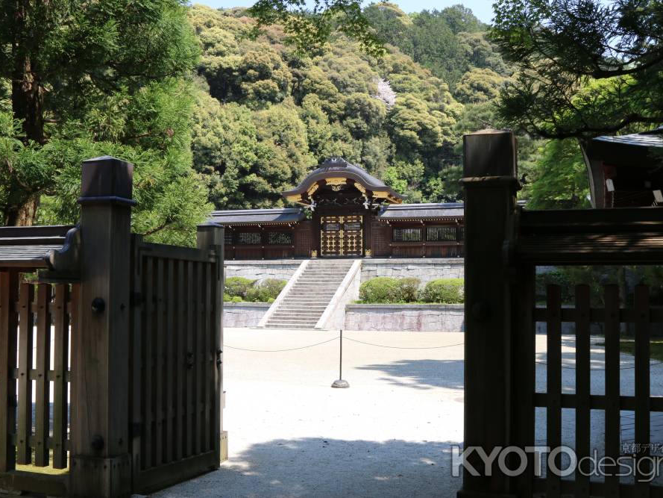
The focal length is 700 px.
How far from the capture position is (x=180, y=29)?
7275 mm

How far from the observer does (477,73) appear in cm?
6558

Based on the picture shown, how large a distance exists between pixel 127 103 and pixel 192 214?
1.35 meters

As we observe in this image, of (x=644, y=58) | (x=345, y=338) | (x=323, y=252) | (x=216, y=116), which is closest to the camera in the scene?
(x=644, y=58)

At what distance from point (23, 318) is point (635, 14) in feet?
14.4

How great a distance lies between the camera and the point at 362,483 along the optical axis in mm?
4840

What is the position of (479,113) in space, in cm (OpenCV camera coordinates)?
(759, -698, 3596)

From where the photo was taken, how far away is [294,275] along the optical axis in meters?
29.2

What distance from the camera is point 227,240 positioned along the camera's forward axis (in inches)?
1369

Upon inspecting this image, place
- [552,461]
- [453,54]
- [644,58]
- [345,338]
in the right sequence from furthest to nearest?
[453,54]
[345,338]
[644,58]
[552,461]

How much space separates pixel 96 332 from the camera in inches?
164

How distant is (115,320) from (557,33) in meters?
3.38

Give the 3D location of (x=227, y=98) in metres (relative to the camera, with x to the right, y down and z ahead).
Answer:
(-8.03, -11.52, 53.45)

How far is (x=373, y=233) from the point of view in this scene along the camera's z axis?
106 feet

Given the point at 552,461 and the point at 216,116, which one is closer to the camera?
the point at 552,461

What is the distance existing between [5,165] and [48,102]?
149 centimetres

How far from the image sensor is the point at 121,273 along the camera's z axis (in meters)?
4.25

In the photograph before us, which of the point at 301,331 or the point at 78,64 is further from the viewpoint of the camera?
the point at 301,331

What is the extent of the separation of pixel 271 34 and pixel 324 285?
4140 cm

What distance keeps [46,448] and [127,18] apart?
4439 mm

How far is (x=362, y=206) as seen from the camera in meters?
32.4

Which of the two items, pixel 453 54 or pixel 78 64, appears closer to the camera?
pixel 78 64

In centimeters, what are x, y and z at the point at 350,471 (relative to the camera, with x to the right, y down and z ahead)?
(14, 165, 519)
